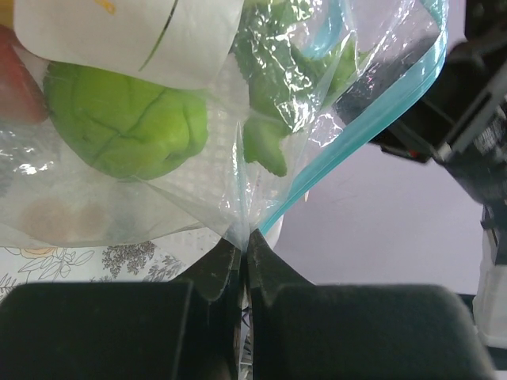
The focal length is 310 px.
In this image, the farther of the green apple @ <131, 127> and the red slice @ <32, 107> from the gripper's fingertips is the red slice.
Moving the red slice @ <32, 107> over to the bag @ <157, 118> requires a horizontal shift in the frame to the right.
